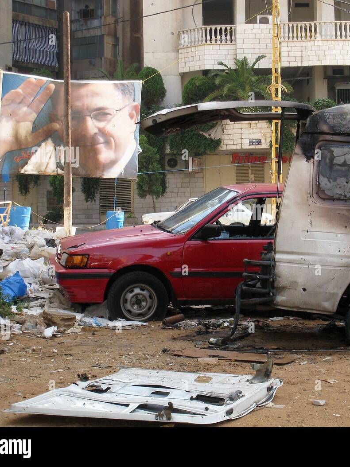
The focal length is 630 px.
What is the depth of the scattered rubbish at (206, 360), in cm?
586.7
